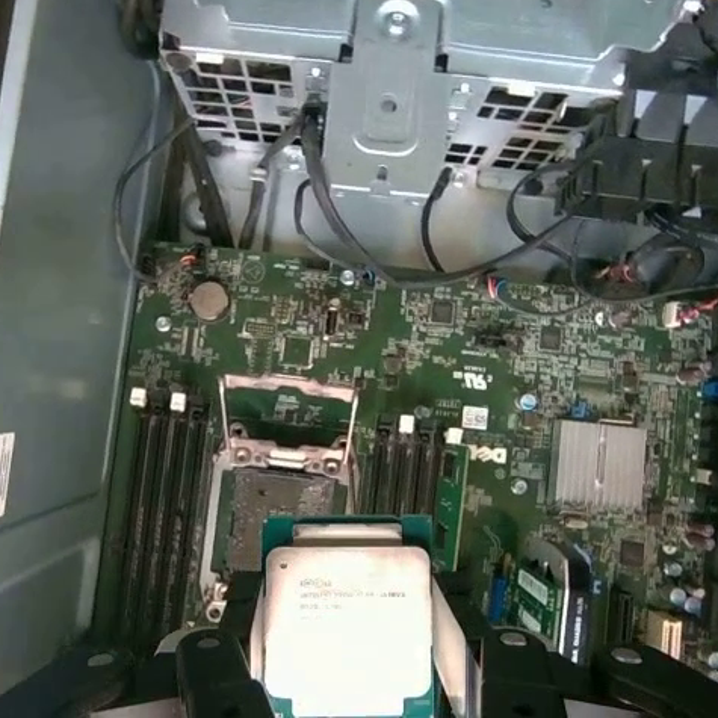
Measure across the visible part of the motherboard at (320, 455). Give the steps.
Physical size ≈ 30.4 cm
Edge pixels: (116, 445), (698, 475)
Size in pixels = √((698 − 116)² + (475 − 445)²) = 583 px
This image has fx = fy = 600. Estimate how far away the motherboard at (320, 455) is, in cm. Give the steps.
Distance = focal length × physical size / size in pixels = 600 × 30.4 / 583 = 31.3 cm
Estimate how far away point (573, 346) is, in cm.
31.5
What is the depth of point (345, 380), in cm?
31.5
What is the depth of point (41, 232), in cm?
21.8
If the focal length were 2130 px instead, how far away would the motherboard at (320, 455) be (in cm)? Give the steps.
Distance = focal length × physical size / size in pixels = 2130 × 30.4 / 583 = 111.1 cm
